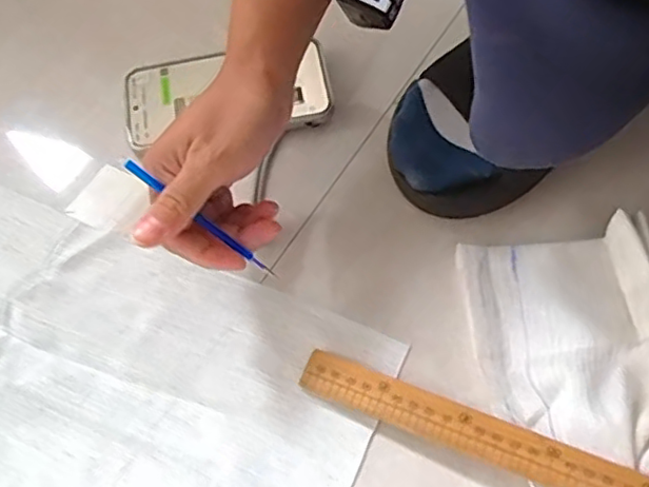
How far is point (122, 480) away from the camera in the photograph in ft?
1.265

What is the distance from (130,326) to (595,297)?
0.967 ft

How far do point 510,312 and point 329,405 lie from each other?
0.130 m

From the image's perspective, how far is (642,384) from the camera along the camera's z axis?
1.179 feet

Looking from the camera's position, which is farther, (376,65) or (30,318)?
(376,65)

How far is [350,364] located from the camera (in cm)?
39.8

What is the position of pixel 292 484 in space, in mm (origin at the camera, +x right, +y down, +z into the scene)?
(-19, 142, 383)

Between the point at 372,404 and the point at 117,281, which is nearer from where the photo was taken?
the point at 372,404

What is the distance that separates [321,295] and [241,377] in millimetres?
74

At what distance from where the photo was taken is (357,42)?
51.4 cm

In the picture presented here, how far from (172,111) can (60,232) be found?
0.118m

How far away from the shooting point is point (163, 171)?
0.343m

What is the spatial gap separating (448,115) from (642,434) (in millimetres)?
229

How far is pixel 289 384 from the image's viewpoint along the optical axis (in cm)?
40.4

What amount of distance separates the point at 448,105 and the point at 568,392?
201 millimetres

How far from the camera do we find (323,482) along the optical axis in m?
0.383

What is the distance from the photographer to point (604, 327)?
0.385 m

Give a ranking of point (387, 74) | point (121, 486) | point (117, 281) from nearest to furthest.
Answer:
point (121, 486) → point (117, 281) → point (387, 74)

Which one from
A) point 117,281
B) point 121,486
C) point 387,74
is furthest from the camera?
point 387,74

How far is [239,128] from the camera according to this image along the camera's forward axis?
33.5 cm

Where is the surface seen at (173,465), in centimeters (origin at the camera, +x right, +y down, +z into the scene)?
(-9.1, 13.3, 38.8)

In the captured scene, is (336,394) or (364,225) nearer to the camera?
(336,394)

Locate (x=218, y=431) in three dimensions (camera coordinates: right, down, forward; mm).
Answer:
(-64, 114, 394)
